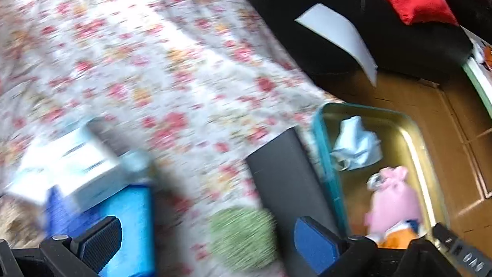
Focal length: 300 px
Input: Along the viewing direction, how far away is the green fuzzy ball? [inches]
Output: 9 in
Input: Jaw opening for the green fuzzy ball? [inches]
Output: 2 in
Input: Depth to the tray, please. [inches]
Output: 15 in
Input: Which of these is closer to the viewer: the floral cloth or the plush?
Output: The plush
